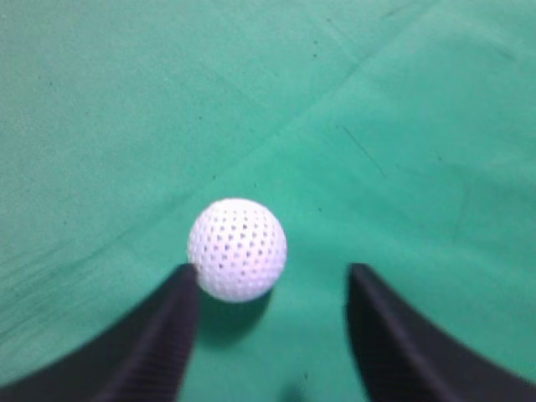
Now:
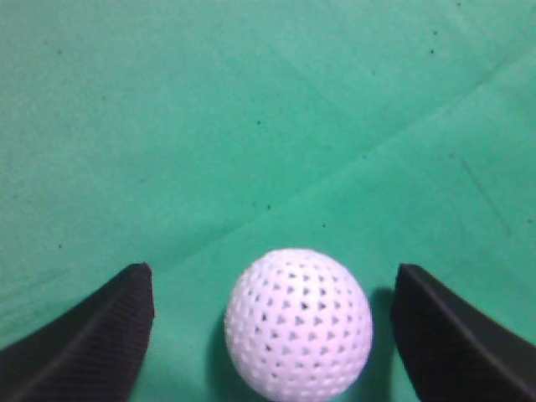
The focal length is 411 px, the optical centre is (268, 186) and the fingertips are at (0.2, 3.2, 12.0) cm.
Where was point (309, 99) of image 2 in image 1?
[234, 97]
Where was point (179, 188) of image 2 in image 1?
[148, 171]
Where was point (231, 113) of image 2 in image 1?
[179, 113]
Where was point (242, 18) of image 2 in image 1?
[179, 46]
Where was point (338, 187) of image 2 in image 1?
[262, 157]
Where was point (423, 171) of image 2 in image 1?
[319, 139]
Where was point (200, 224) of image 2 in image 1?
[166, 195]
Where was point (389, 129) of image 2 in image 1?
[292, 113]
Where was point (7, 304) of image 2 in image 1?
[29, 270]
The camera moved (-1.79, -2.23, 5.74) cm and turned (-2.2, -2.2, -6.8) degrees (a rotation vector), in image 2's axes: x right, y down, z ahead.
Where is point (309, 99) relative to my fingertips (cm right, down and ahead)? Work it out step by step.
Match in image 1: (234, 97)
Lens distortion: small
Corrected for the turn = (234, 97) rotated by (2.2, 2.2, 6.8) degrees = (261, 78)
Shift in x = 261 - 309 = -48 px
Pixels from centre = 261 - 268 = -7 px
Depth = (focal length * move right - pixels from centre * move ahead) / shift = (411 * (-1.79) - (-7) * 5.74) / (-48) = (-735.69 - (-40.18)) / (-48) = -695.51 / (-48) = 14.5 cm
Right of the camera = (x - centre x) * depth / focal length = (309 - 268) * 14.5 / 411 = 1.4 cm
Down from the camera = (y - centre y) * depth / focal length = (99 - 186) * 14.5 / 411 = -3.1 cm
Offset = (right, down, depth) - fingertips = (1.4, -3.1, 14.5) - (0.2, 3.2, 12.0) = (1.2, -6.3, 2.5) cm
Between the fingers? no
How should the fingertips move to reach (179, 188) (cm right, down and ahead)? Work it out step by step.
Match in image 1: (148, 171)
Lens distortion: small
Corrected for the turn = (148, 171) rotated by (2.2, 2.2, 6.8) degrees = (168, 142)
Shift in y = 142 - 188 = -46 px
Pixels from centre = 142 - 186 = -44 px
Depth = (focal length * move down - pixels from centre * move ahead) / shift = (411 * (-2.23) - (-44) * 5.74) / (-46) = (-916.53 - (-252.56)) / (-46) = -663.97 / (-46) = 14.4 cm
Right of the camera = (x - centre x) * depth / focal length = (179 - 268) * 14.4 / 411 = -3.1 cm
Down from the camera = (y - centre y) * depth / focal length = (188 - 186) * 14.4 / 411 = 0.1 cm
Offset = (right, down, depth) - fingertips = (-3.1, 0.1, 14.4) - (0.2, 3.2, 12.0) = (-3.3, -3.1, 2.4) cm
Between the fingers? no
